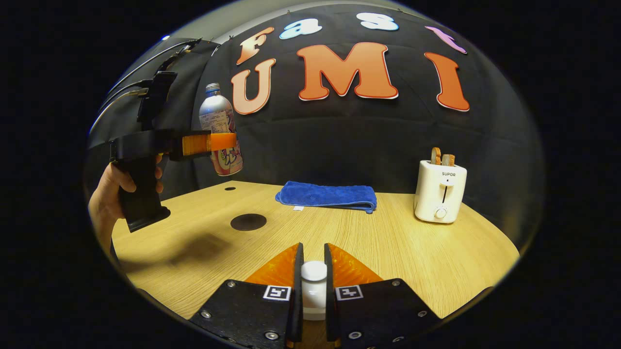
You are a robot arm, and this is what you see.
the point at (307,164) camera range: 57.0 cm.
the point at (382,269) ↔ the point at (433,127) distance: 47.9 cm.
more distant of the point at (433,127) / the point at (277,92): The point at (277,92).
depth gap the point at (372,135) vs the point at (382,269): 26.8 cm.
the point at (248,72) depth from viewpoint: 51.0 cm.
